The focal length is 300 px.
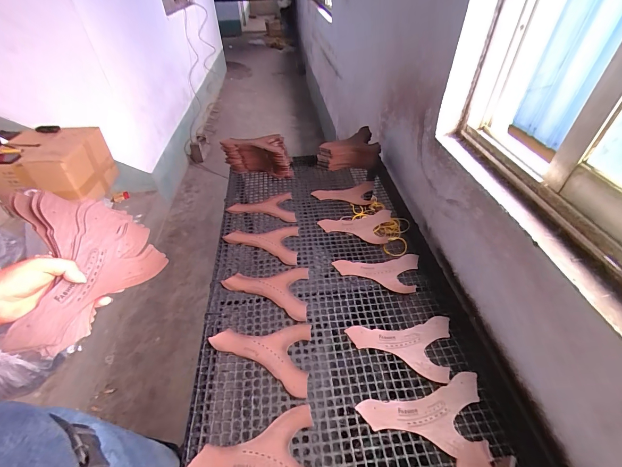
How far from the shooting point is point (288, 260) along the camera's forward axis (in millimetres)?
794

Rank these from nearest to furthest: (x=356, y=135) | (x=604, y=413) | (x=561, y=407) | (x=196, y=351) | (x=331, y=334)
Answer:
(x=604, y=413), (x=561, y=407), (x=331, y=334), (x=356, y=135), (x=196, y=351)

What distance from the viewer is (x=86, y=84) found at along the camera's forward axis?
4.851 ft

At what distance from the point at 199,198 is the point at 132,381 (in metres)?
1.208

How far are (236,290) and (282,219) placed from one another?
27.7 cm

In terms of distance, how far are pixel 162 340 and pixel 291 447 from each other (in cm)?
111.2

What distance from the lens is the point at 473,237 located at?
678 millimetres

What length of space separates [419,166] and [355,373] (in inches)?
25.10

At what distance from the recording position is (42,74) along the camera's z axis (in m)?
1.371

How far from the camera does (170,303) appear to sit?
1547 millimetres

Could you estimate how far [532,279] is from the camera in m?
0.515

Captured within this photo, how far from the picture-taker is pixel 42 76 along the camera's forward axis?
1376mm

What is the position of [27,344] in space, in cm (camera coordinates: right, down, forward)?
(-37.6, 14.8, 39.3)

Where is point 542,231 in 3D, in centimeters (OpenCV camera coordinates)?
(40.1, -0.3, 51.3)

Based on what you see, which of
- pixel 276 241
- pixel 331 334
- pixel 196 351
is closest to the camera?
pixel 331 334

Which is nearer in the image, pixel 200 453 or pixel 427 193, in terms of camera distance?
pixel 200 453

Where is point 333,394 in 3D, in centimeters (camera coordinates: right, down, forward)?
(4.2, 30.6, 56.4)

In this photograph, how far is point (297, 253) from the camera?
0.818 meters

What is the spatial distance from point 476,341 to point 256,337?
0.462 metres

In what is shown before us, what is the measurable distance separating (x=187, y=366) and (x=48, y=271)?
3.601ft

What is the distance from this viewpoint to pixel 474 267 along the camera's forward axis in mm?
677

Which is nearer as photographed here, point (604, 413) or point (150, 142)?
point (604, 413)

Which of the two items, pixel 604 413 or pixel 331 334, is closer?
pixel 604 413
